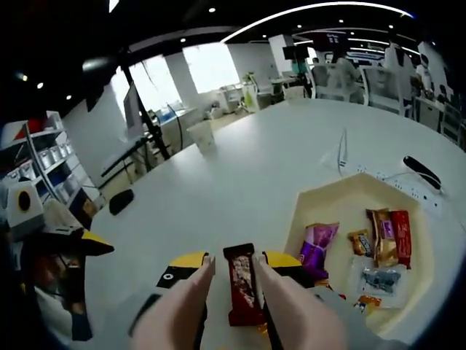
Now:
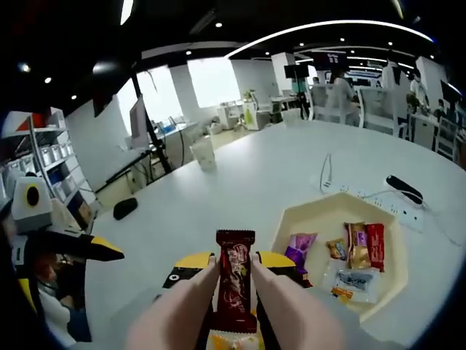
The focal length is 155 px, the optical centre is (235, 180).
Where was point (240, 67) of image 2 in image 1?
[237, 51]
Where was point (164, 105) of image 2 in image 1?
[160, 93]
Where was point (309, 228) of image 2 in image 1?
[327, 217]
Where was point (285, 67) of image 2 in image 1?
[284, 48]
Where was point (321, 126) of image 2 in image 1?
[326, 104]
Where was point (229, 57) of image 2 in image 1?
[225, 42]
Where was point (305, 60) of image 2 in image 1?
[304, 41]
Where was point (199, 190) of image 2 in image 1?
[198, 176]
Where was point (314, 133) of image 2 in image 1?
[319, 112]
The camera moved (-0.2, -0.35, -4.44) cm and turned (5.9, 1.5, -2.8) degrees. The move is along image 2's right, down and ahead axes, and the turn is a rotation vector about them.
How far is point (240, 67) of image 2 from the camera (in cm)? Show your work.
Match in image 1: (237, 51)
Lens distortion: too large to triangulate
Depth by eye ≈ 463.9 cm
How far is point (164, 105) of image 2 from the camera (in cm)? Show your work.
Match in image 1: (160, 93)
Lens distortion: too large to triangulate
Depth by eye ≈ 374.6 cm
